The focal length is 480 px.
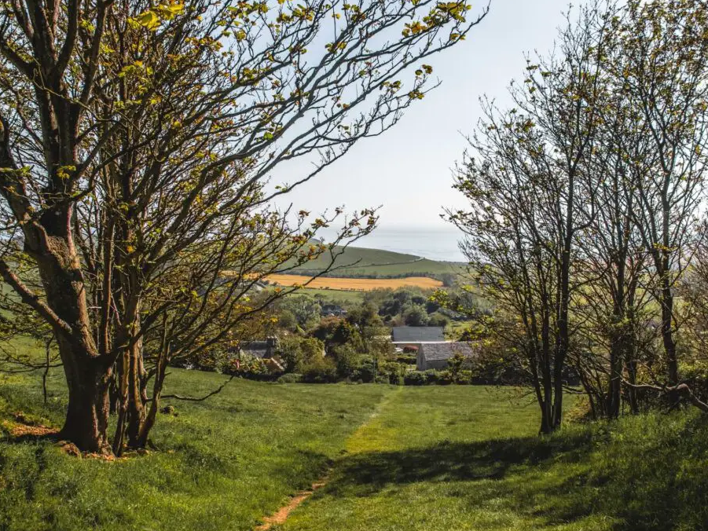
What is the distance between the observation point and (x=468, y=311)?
16993mm

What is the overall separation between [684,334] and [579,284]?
476 inches

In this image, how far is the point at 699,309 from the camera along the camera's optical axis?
19054mm

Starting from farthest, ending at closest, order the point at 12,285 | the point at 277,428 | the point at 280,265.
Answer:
the point at 277,428
the point at 280,265
the point at 12,285

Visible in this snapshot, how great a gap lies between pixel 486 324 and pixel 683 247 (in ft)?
25.0

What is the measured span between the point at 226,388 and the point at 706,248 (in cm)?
3220

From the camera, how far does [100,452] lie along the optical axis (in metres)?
10.4

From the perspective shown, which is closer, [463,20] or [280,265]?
[463,20]

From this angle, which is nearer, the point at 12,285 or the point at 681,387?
the point at 681,387

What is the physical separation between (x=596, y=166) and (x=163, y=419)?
1849 centimetres

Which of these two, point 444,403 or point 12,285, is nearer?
point 12,285

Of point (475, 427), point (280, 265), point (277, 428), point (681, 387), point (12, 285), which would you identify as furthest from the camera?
point (475, 427)

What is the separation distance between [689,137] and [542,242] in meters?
6.12

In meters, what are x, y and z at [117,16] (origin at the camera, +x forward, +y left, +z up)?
(10.25, 5.16, 5.41)

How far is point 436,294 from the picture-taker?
57.2 feet

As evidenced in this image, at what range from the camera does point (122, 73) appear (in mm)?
6757

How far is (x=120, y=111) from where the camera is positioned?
24.2ft

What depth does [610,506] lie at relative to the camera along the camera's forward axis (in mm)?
8514

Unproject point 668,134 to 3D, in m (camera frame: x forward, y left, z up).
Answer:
(16.58, -10.61, 4.42)

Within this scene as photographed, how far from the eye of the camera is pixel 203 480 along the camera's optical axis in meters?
11.6

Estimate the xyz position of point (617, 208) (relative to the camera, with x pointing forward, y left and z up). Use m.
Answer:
(16.63, -8.95, 1.94)

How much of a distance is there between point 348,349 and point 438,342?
22880mm

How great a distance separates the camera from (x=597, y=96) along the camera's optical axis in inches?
628
